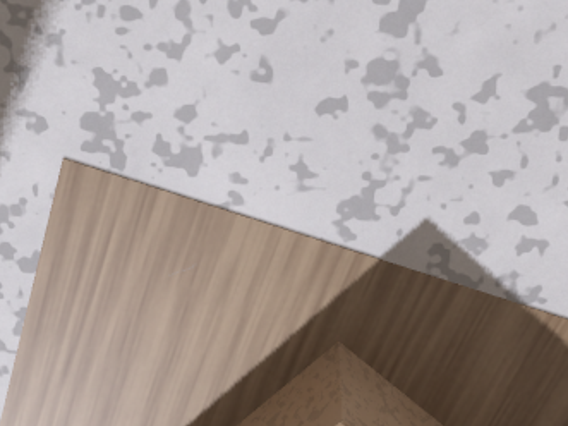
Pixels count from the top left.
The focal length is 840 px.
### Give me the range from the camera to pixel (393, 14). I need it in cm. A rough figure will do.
26 cm

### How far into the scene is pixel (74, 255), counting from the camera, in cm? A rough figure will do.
31 cm

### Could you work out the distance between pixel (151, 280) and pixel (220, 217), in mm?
38 mm

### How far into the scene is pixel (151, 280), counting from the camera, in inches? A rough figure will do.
12 in

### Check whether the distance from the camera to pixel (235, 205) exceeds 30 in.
Nope

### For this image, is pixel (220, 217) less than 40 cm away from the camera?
Yep

